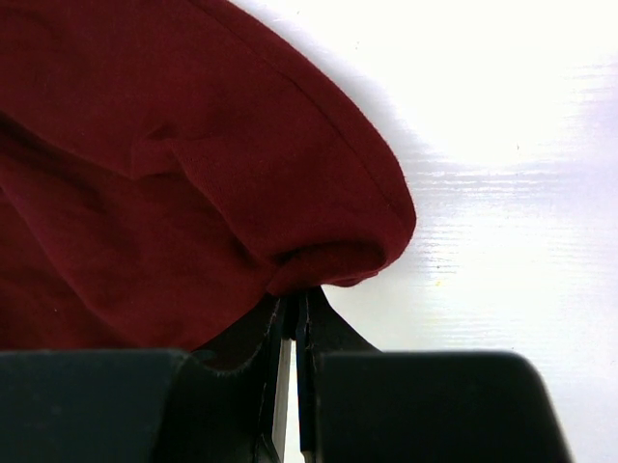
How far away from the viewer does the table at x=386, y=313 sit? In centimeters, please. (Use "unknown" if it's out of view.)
roughly 18.8 cm
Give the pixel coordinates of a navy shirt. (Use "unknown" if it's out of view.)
unknown
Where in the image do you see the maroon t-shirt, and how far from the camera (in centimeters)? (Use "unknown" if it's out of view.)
x=194, y=174, 14.9 cm
